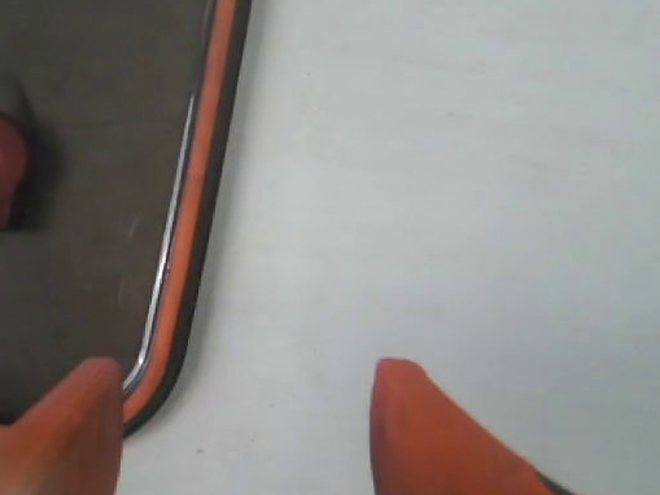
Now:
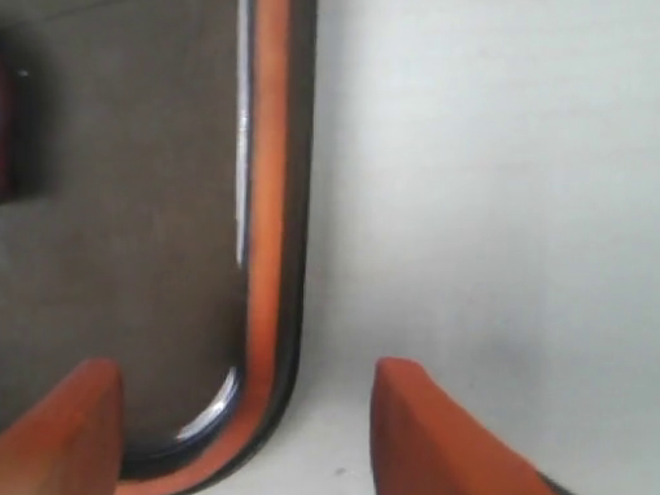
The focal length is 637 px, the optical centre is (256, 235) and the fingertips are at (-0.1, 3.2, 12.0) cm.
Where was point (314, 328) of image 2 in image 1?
[198, 334]
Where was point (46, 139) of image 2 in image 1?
[48, 195]
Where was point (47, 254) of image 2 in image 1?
[31, 268]
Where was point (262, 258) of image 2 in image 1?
[173, 280]
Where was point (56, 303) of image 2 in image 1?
[30, 302]
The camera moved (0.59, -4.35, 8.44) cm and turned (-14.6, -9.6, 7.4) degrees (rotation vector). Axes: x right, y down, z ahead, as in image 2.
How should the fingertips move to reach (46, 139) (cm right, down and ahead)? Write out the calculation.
Match in image 1: (48, 195)
Lens distortion: small
Corrected for the turn = (48, 195) rotated by (14.6, 9.6, -7.4) degrees = (141, 52)
Shift in x = 141 - 46 = 95 px
Pixels from centre = 141 - 256 = -115 px
Depth = (focal length × move right - pixels from centre × move ahead) / shift = (637 × 0.59 - (-115) × 8.44) / 95 = (375.83 - (-970.6)) / 95 = 1346.43 / 95 = 14.2 cm
Right of the camera = (x - centre x) × depth / focal length = (46 - 256) × 14.2 / 637 = -4.7 cm
Down from the camera = (y - centre y) × depth / focal length = (139 - 235) × 14.2 / 637 = -2.1 cm
Offset = (right, down, depth) - fingertips = (-4.7, -2.1, 14.2) - (-0.1, 3.2, 12.0) = (-4.6, -5.3, 2.2) cm
Is that point where the fingertips would close? no
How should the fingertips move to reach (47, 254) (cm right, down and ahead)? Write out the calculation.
Match in image 1: (31, 268)
Lens distortion: small
Corrected for the turn = (31, 268) rotated by (14.6, 9.6, -7.4) degrees = (139, 127)
Shift in y = 127 - 254 = -127 px
Pixels from centre = 127 - 235 = -108 px
Depth = (focal length × move down - pixels from centre × move ahead) / shift = (637 × (-4.35) - (-108) × 8.44) / (-127) = (-2770.95 - (-911.52)) / (-127) = -1859.43 / (-127) = 14.6 cm
Right of the camera = (x - centre x) × depth / focal length = (47 - 256) × 14.6 / 637 = -4.8 cm
Down from the camera = (y - centre y) × depth / focal length = (254 - 235) × 14.6 / 637 = 0.4 cm
Offset = (right, down, depth) - fingertips = (-4.8, 0.4, 14.6) - (-0.1, 3.2, 12.0) = (-4.7, -2.8, 2.6) cm
Is that point where the fingertips would close? no
